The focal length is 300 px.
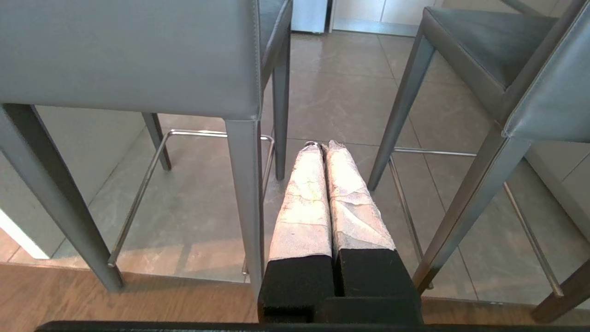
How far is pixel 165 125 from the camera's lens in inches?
48.12

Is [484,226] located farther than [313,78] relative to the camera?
No

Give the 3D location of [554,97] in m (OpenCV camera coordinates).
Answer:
(0.298, -0.082, 0.340)

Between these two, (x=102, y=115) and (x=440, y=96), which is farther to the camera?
(x=440, y=96)

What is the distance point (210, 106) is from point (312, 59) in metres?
1.526

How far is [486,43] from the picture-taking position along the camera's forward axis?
0.503 m

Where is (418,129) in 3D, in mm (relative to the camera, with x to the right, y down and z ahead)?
(535, -173, 1305)

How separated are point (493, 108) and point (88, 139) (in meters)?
1.004

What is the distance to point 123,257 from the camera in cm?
79.2

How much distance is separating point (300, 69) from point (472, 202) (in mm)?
1361

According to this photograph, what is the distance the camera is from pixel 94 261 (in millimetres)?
614

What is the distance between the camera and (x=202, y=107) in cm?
35.0

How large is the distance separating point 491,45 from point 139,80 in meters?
0.538

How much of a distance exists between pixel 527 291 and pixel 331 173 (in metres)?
0.974

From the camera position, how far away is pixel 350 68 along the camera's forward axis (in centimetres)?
170.1

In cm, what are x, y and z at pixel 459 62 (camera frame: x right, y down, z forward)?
(28.0, -18.3, 50.8)

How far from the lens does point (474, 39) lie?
51.4 centimetres

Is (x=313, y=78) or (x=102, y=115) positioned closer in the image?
(x=102, y=115)

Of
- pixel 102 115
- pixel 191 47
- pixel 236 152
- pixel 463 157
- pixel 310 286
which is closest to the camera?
pixel 310 286

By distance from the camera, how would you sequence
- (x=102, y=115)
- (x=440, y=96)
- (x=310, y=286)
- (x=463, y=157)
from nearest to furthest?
(x=310, y=286) < (x=102, y=115) < (x=463, y=157) < (x=440, y=96)

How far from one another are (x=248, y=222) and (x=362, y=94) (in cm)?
117.5

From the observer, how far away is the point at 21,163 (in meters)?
0.428

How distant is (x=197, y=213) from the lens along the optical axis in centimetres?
91.0
